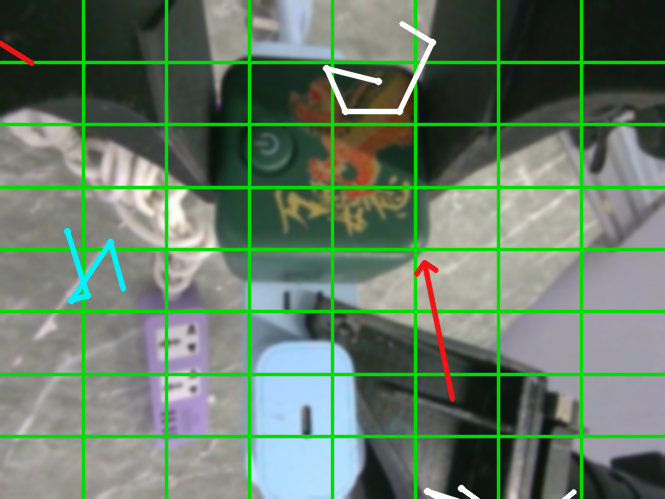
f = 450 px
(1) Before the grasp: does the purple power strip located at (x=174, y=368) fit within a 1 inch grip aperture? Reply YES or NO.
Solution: NO.
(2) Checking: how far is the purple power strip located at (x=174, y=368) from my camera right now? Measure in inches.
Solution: 14.9 inches.
